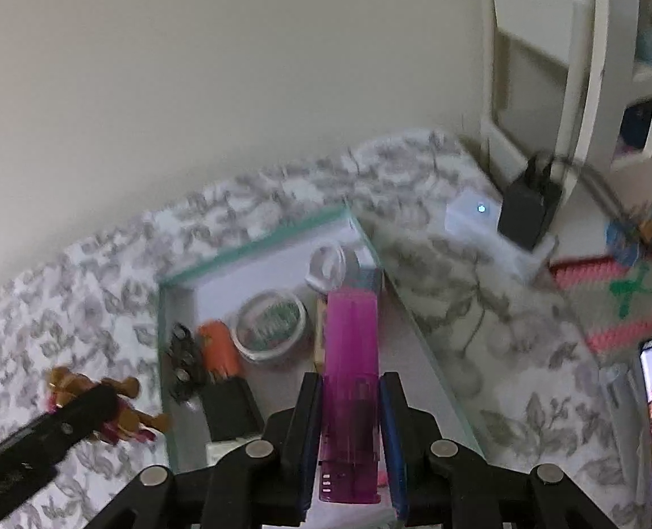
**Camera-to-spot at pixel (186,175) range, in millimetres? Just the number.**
515

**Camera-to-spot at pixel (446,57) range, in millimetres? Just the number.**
429

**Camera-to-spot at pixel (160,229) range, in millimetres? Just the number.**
480

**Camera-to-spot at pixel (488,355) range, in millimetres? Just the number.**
266

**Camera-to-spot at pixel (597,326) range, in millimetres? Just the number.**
264

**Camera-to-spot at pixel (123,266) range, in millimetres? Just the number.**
451

